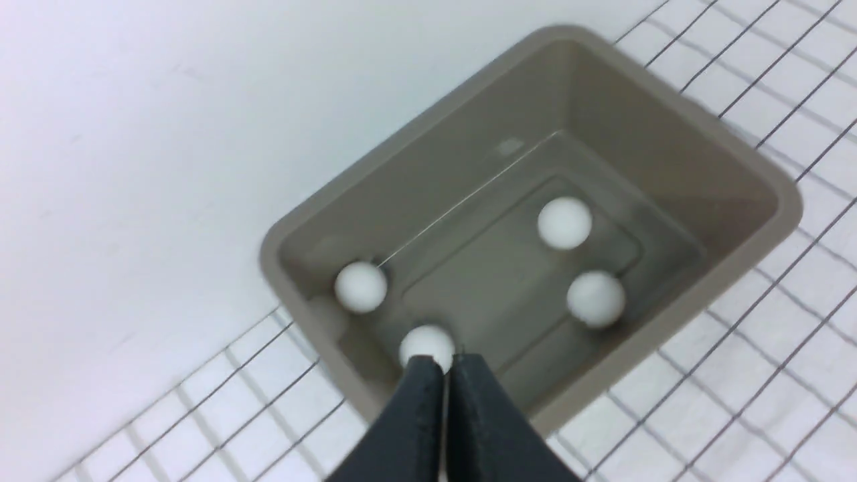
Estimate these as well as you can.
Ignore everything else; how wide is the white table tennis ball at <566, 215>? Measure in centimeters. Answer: 4.0
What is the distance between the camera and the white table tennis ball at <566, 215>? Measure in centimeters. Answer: 45.4
